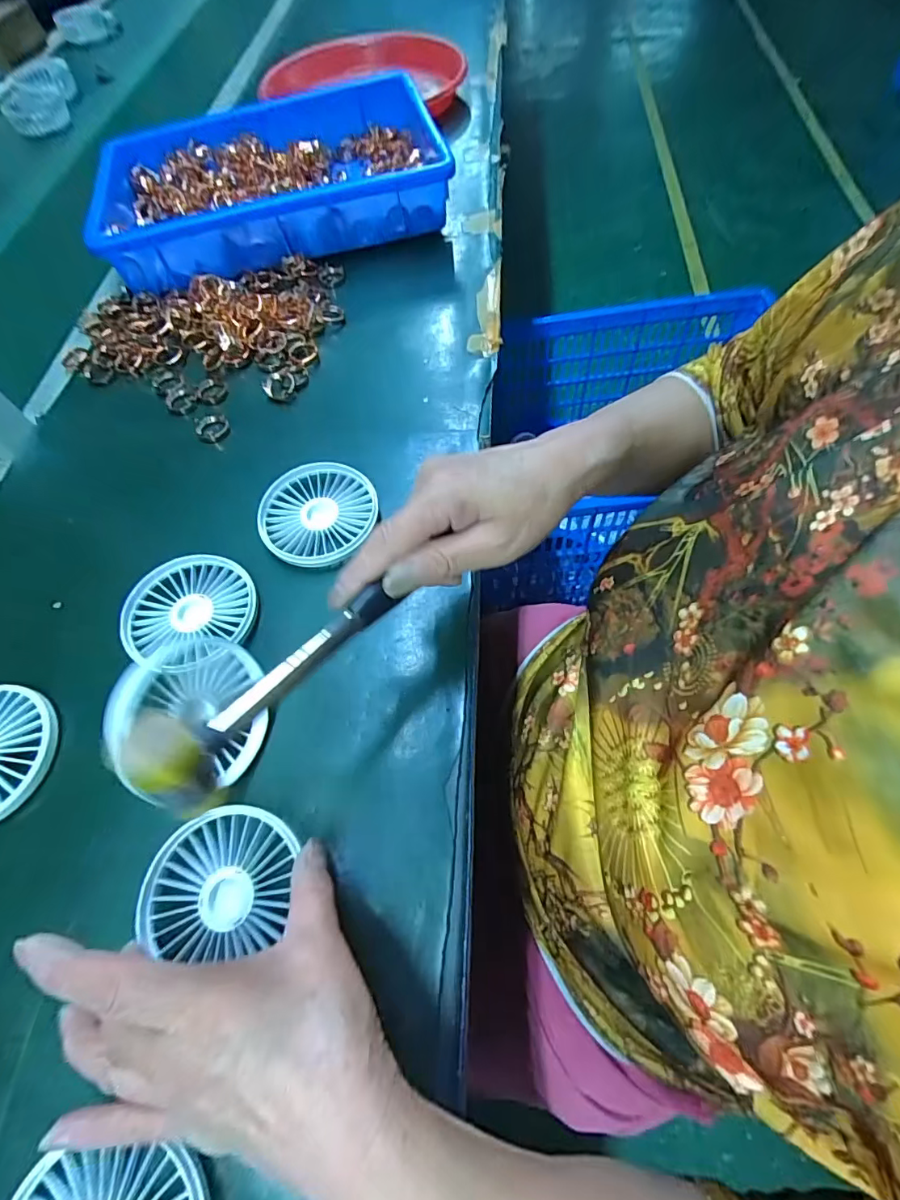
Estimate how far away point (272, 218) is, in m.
0.52
